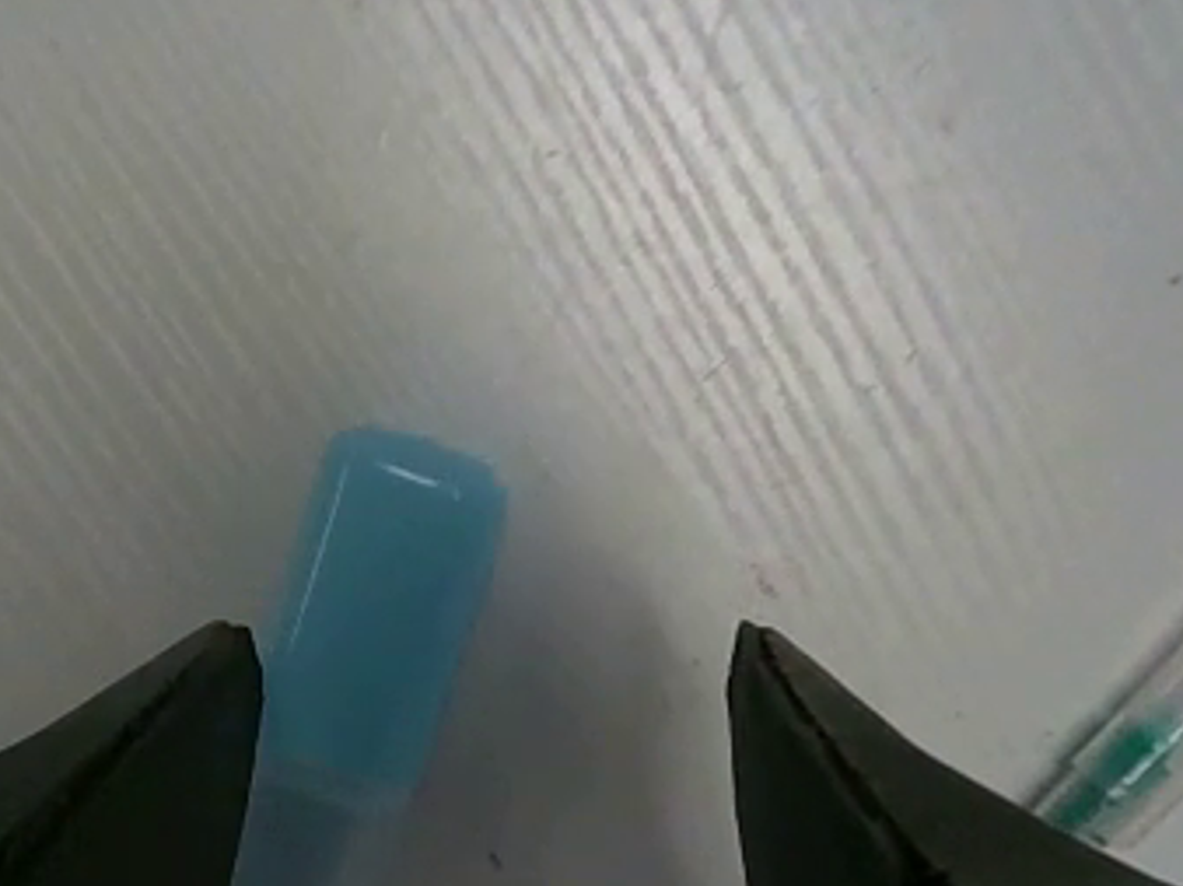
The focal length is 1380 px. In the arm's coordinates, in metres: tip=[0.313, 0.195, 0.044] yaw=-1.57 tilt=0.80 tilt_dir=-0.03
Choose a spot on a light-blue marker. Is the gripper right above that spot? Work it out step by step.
Light-blue marker: pixel (344, 702)
Going straight down, the gripper lands at: (495, 610)
Offset right in the image ~ -0.018 m
Offset up in the image ~ -0.009 m
Image right, in the arm's axes = (cos(yaw), sin(yaw)) = (cos(-1.57), sin(-1.57)) = (0.001, -1.000)
Image up, in the arm's axes = (-sin(yaw), cos(yaw)) = (1.000, 0.001)
Move = offset right * image right + offset up * image up = -0.018 * (0.001, -1.000) + (-0.009) * (1.000, 0.001) = (-0.009, 0.018) m
Goal = tip + move = (0.313, 0.195) + (-0.009, 0.018) = (0.304, 0.213) m
Length of the move = sqrt((-0.009)**2 + 0.018**2) = 0.02012 m
Lined up (within 0.02 m)? 0.02012 >= 0.02, so no
